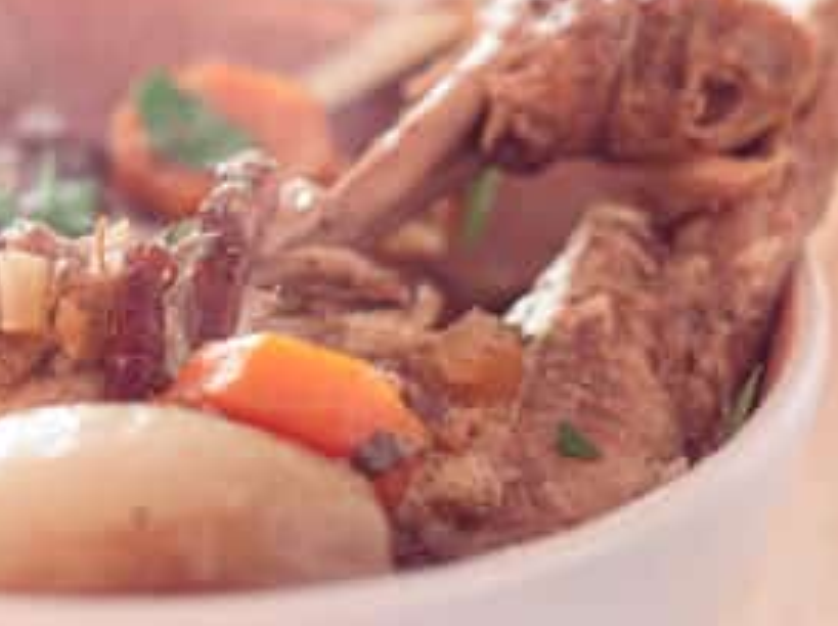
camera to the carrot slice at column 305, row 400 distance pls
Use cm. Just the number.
25.0
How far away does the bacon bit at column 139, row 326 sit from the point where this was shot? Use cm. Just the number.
25.7
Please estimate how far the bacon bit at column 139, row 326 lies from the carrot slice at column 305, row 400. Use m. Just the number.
0.017
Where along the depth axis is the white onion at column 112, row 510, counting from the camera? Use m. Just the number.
0.233
